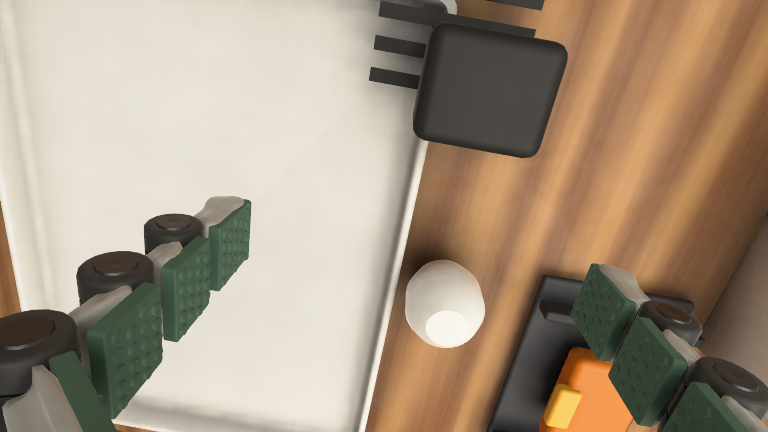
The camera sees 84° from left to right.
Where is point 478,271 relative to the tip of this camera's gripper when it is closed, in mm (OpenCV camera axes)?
(65, 30, 195)

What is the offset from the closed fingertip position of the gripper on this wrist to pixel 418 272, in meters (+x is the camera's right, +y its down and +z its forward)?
(0.014, 0.026, 0.162)

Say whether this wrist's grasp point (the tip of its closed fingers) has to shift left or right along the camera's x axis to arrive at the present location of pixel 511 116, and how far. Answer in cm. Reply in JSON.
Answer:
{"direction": "right", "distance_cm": 5.4}

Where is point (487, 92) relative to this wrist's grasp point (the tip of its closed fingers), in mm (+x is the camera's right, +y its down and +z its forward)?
(41, -77, 66)

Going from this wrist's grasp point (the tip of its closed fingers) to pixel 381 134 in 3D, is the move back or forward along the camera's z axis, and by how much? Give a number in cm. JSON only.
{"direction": "forward", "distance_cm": 15.2}

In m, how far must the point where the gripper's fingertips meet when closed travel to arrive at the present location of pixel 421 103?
0.104

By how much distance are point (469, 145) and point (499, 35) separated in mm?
55

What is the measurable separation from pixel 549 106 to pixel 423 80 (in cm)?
6.5

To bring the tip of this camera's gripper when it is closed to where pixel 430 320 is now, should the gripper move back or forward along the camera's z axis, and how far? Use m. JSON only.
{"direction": "forward", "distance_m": 0.133}

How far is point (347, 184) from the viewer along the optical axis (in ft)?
1.037

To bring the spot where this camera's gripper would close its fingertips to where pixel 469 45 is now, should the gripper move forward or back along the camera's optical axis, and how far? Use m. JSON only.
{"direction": "forward", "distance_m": 0.058}

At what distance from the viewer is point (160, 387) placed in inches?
16.00

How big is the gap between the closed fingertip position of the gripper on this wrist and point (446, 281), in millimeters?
146

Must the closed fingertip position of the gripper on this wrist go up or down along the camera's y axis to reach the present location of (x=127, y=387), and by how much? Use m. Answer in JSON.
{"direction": "down", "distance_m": 0.021}

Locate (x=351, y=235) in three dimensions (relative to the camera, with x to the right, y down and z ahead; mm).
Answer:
(-25, 15, 332)

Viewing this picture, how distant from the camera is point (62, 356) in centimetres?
7.1

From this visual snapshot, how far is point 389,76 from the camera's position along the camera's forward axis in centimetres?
25.7

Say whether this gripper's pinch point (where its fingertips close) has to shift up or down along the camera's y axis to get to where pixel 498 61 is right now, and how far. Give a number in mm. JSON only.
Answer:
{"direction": "up", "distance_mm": 91}

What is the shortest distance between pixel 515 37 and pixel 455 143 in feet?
0.191

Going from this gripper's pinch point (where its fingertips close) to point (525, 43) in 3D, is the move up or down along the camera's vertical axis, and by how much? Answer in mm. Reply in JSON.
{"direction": "up", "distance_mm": 98}
